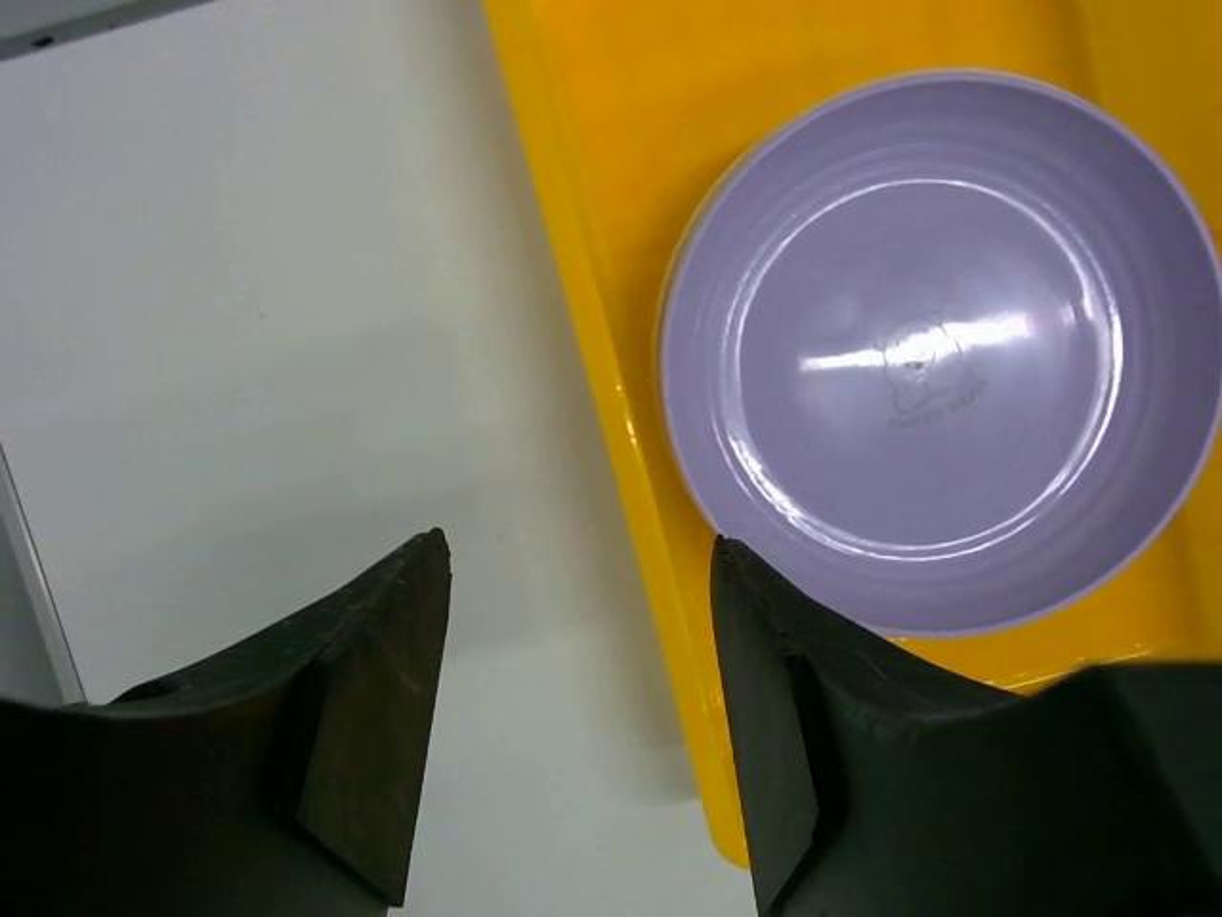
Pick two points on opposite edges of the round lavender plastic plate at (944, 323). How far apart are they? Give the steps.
Real size ≈ 19.8 cm
Edge pixels: (941, 73), (941, 633)
Size in the image = 633 - 73 = 560 px
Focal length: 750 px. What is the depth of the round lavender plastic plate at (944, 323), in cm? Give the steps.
Depth = focal length * real size / size in the image = 750 * 19.8 / 560 = 26.5 cm
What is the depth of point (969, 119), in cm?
26.2
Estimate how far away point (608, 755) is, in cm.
33.8
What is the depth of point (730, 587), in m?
0.122
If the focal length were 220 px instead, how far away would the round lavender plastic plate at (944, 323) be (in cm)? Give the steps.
Depth = focal length * real size / size in the image = 220 * 19.8 / 560 = 7.8 cm
